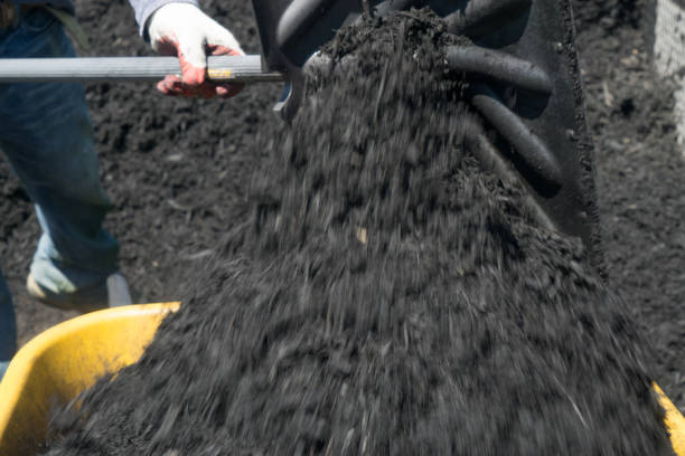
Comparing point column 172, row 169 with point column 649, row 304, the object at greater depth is point column 172, row 169.
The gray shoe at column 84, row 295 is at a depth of 2.39 metres.
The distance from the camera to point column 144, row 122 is 2.76 metres.
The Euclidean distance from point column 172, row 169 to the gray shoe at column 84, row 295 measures 0.48 metres.
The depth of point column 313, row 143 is 1.55 metres.
